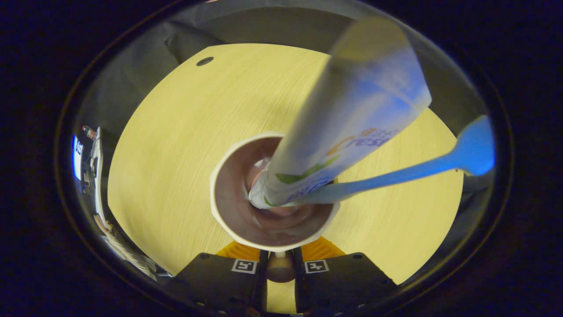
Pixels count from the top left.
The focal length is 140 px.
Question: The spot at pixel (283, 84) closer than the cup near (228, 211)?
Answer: no

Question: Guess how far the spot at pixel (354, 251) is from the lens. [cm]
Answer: 15.6 cm

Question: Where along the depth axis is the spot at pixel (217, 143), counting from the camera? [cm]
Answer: 19.3 cm

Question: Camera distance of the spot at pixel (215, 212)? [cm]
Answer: 7.3 cm

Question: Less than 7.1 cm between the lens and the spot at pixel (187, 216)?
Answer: no

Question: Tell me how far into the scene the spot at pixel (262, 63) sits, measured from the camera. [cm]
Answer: 23.6 cm

